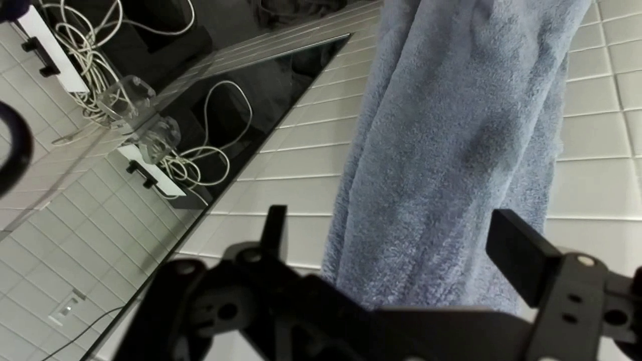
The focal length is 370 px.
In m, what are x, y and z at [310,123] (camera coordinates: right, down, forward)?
(-0.019, -0.102, 0.659)

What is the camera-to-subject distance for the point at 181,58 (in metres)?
1.594

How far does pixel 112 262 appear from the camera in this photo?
1585 millimetres

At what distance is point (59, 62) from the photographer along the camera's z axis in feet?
4.272

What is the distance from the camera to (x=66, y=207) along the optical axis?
4.843 ft

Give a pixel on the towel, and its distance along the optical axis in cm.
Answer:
(441, 165), 23.8 cm

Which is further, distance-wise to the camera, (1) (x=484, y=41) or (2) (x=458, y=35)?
(2) (x=458, y=35)

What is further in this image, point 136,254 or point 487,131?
point 136,254

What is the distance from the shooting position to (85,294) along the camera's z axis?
58.86 inches

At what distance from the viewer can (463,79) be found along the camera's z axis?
28.6 centimetres

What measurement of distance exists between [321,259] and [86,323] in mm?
1547

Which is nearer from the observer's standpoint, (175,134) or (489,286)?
(489,286)

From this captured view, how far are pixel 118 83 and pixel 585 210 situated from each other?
4.027 ft

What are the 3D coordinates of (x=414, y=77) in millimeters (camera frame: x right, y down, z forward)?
(81, -90, 321)

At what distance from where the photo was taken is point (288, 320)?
91mm

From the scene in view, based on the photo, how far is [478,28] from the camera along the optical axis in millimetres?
311

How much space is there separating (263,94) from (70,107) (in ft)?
2.631

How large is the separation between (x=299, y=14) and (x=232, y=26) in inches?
16.24
